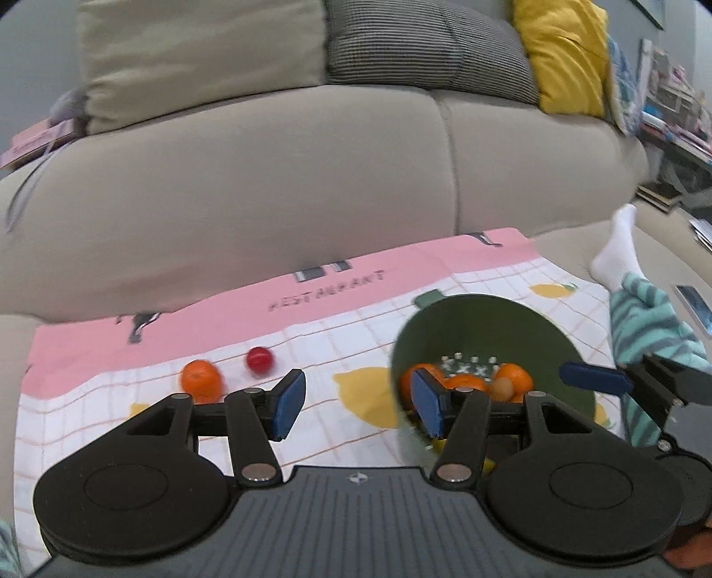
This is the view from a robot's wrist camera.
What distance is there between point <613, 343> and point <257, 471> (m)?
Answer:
approx. 0.452 m
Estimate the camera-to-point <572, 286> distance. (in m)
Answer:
approx. 0.449 m
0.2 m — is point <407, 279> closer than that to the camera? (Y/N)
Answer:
N
